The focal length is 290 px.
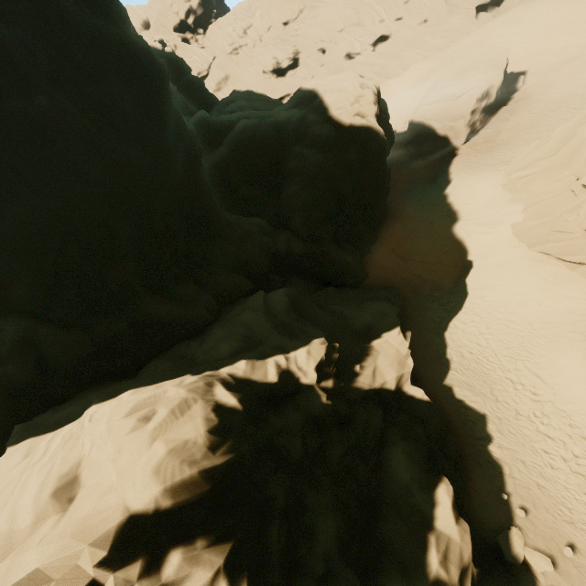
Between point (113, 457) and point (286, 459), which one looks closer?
point (113, 457)

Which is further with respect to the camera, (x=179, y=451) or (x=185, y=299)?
(x=185, y=299)

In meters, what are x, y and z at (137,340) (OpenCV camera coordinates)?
(-7.80, 2.37, 14.72)

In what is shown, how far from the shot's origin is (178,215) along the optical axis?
1748 cm

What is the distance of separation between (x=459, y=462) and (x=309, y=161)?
20.6 metres

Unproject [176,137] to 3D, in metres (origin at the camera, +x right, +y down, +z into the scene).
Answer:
(-6.78, -9.01, 17.02)

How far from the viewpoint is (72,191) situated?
500 inches

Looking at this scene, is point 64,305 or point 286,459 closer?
point 286,459

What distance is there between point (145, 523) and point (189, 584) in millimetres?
1428

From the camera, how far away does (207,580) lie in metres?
5.74

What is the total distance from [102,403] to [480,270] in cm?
2176

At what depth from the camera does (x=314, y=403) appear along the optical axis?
35.8ft

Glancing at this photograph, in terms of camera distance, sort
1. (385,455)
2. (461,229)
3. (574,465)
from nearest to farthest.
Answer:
1. (385,455)
2. (574,465)
3. (461,229)

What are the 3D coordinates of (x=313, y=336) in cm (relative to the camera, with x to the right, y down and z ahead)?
(94, 199, 1342)

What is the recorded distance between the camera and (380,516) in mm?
9438

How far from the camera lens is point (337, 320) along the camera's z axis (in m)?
15.8

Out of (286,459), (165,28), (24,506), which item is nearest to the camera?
(24,506)

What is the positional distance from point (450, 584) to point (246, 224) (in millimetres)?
20461

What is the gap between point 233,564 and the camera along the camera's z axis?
6.17 metres

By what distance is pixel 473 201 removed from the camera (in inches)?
906

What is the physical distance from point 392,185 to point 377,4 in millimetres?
38165

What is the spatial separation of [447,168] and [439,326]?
1856 centimetres

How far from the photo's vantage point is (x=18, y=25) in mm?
12969
